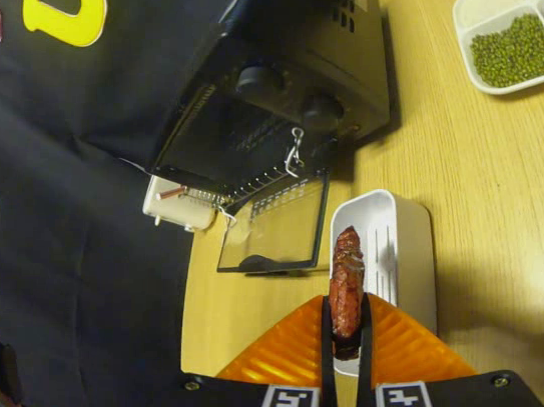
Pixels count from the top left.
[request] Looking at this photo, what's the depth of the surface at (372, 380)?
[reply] That's 3.1 inches.
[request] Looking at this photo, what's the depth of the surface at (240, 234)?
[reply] That's 18.9 inches.
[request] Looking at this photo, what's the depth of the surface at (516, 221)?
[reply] That's 6.2 inches.
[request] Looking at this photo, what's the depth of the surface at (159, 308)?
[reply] That's 45.1 inches.
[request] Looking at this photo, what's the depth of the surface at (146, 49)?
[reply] That's 23.4 inches.
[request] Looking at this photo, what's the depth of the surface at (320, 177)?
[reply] That's 12.7 inches.
